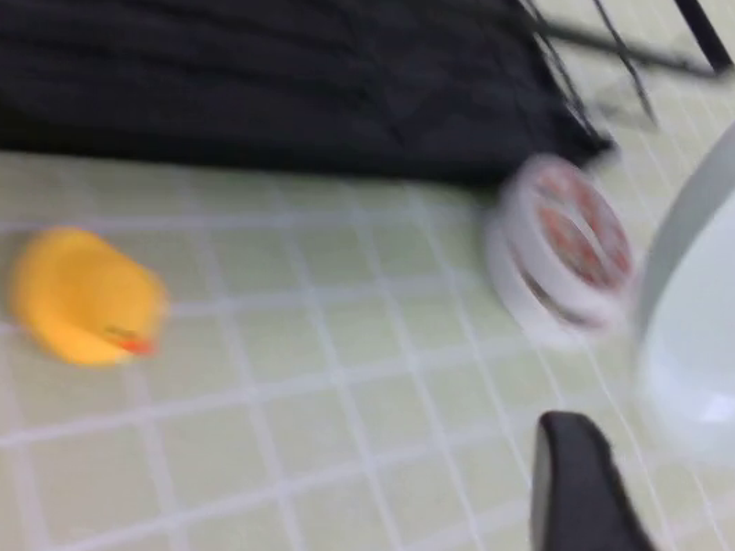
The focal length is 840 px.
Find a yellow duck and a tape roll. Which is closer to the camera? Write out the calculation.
Yellow duck: at (85, 297), depth ≈ 29.8 cm
Tape roll: at (562, 242), depth ≈ 51.0 cm
Depths: 29.8 < 51.0
Closer to the camera: yellow duck
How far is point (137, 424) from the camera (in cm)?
31.8
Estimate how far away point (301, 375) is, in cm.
37.4
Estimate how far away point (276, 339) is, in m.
0.38
